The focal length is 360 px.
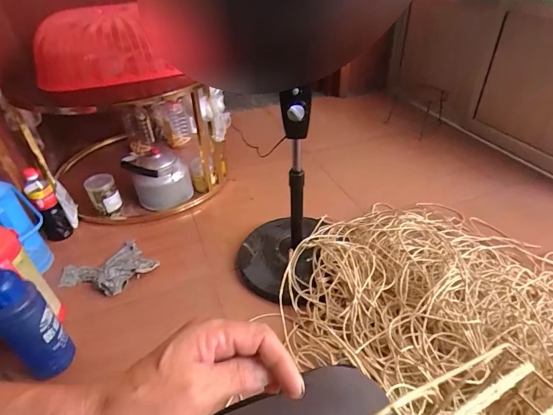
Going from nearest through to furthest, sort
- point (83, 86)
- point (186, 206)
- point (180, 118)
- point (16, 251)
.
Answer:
1. point (16, 251)
2. point (83, 86)
3. point (186, 206)
4. point (180, 118)

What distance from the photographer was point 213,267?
3.771ft

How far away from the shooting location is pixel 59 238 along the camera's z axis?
46.41 inches

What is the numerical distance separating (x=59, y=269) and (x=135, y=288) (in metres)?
0.274

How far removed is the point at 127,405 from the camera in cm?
23.7

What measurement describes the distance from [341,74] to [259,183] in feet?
2.581

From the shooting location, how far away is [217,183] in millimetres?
1382

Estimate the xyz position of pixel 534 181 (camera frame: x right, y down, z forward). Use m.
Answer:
(0.990, -0.099, 1.368)

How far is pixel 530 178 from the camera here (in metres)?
1.380

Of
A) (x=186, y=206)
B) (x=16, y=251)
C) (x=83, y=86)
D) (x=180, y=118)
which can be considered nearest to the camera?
(x=16, y=251)

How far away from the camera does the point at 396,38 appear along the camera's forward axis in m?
1.713

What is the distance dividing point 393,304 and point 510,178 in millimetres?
923

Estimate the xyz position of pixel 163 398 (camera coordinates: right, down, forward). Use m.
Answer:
(-0.075, 0.127, 0.237)

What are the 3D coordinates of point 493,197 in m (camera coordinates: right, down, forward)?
(0.862, -0.041, 1.419)

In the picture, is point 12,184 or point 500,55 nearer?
point 12,184

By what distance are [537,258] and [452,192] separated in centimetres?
50.7

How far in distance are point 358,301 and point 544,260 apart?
0.611 metres

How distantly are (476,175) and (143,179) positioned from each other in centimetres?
131.6

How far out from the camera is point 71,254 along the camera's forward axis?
3.865ft

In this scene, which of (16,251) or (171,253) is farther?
(171,253)

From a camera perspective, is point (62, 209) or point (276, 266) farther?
point (62, 209)

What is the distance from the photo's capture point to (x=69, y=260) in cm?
117.2

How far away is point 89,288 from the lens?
1035mm
